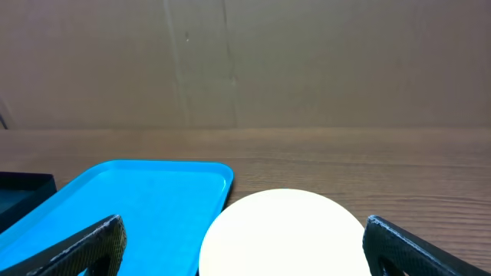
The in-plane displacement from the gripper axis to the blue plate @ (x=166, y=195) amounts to 13.2 centimeters left and 19.2 centimeters down.
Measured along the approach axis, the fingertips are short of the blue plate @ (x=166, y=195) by 26.8 centimeters.
